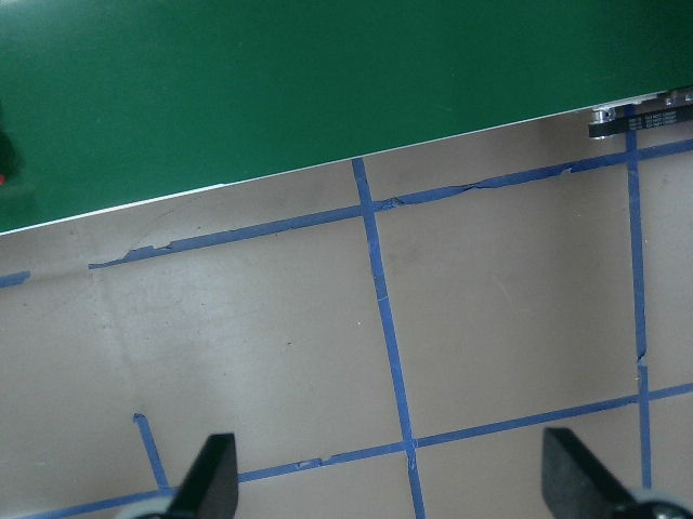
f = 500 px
Measured from the camera, point (541, 375) is 19.2 in away.
The scene depth at point (448, 148) is 17.0 in.
The scene depth at point (625, 298) is 18.6 in.
The distance between the lens and point (459, 256) is 17.9 in.
In the real scene, point (151, 41) and point (448, 148) are separated by 9.6 in, point to point.
